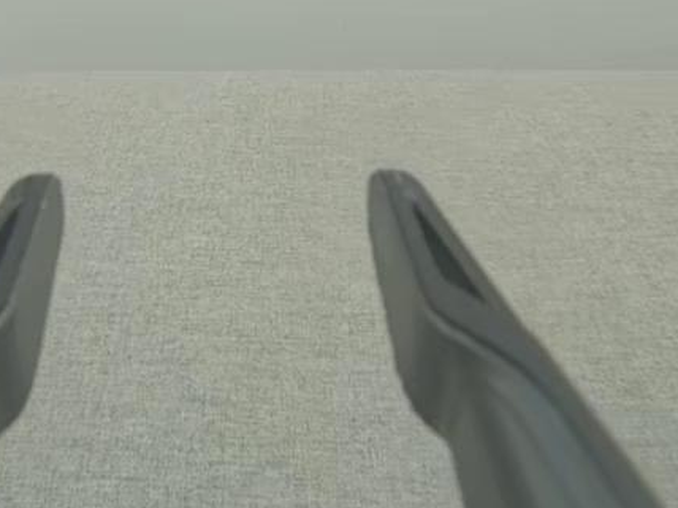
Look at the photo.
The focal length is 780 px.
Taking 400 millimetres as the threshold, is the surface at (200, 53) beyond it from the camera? Yes.
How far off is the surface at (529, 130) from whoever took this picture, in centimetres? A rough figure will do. Around 41 centimetres.
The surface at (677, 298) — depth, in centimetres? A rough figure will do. Around 31 centimetres.
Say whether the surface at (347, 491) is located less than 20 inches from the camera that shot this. Yes.
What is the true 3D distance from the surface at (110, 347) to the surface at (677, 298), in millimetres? Around 206 millimetres.
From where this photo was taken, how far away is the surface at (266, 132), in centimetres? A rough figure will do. Around 39 centimetres.
